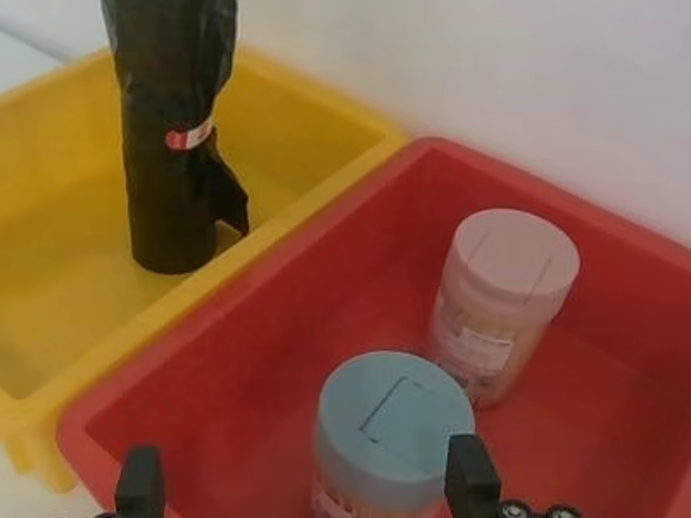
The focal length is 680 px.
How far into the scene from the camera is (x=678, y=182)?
325mm

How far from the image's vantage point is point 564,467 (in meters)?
0.301

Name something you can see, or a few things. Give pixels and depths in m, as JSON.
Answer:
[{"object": "pink-lidded jar", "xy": [505, 297], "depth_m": 0.266}, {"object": "blue-lidded jar", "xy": [394, 453], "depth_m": 0.203}]

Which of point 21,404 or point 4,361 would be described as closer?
point 21,404

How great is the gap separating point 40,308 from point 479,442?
252mm

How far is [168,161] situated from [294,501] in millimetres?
159

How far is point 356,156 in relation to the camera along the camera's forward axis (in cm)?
37.5

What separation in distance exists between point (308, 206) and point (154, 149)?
73mm

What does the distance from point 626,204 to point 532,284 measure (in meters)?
0.106

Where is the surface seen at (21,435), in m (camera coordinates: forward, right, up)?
(0.214, -0.109, -0.059)

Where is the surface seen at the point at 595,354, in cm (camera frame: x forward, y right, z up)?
(34.8, 12.3, -4.8)

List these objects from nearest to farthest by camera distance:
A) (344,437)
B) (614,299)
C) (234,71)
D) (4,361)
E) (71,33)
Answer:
1. (344,437)
2. (4,361)
3. (614,299)
4. (234,71)
5. (71,33)

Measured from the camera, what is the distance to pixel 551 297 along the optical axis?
10.55 inches

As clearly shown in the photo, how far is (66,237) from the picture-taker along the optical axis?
14.63 inches

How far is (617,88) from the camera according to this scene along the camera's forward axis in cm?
31.8

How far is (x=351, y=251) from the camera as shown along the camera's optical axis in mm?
325

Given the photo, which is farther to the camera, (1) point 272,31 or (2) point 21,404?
(1) point 272,31

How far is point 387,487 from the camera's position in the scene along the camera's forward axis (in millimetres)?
201
